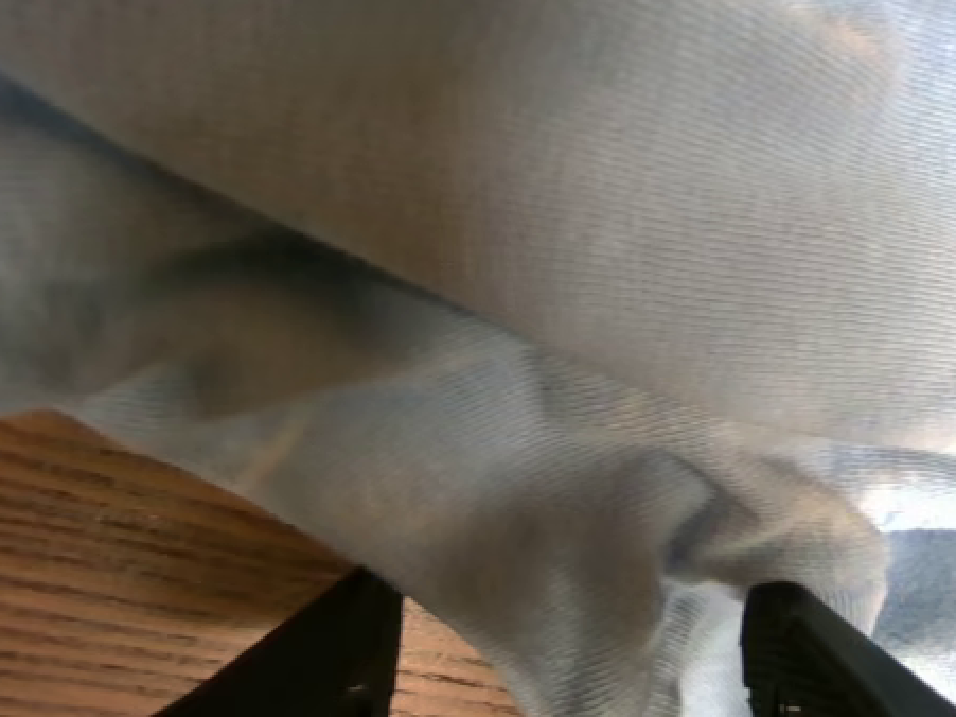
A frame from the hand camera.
Prompt: What's the left-right separation from the fingertips to the fabric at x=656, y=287?
Response: 1.0 cm to the right

Prompt: How big a vertical shift, in the gripper's own frame, aims the gripper at the fabric?
Response: 4.6 cm up

